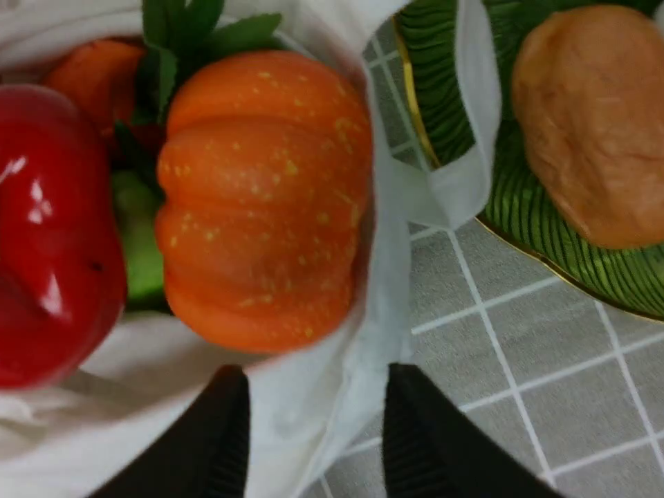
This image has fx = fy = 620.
[request] 200 mm: is the pumpkin farther than that from the camera?
[reply] nope
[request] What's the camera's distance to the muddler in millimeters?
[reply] no muddler visible
